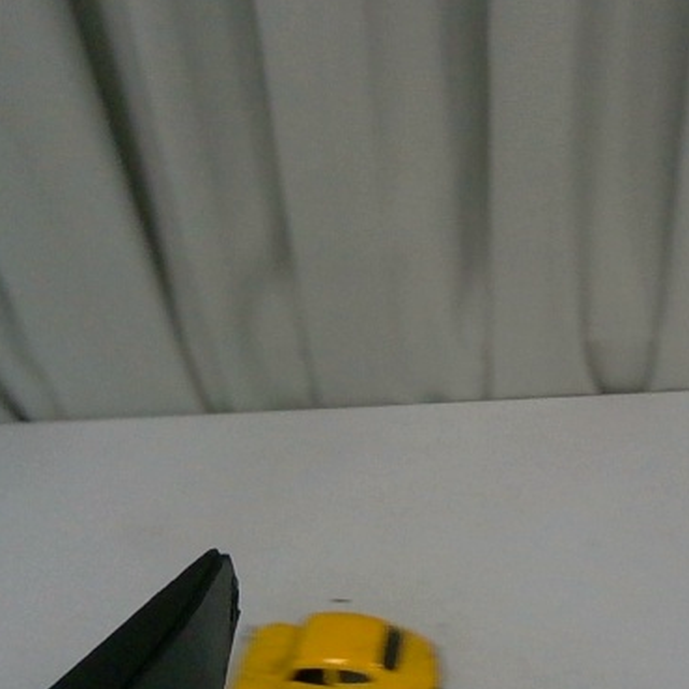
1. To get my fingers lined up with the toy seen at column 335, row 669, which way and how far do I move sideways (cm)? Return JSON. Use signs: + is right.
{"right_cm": -6.0}
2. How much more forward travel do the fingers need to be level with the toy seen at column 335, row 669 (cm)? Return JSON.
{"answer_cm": 16.5}
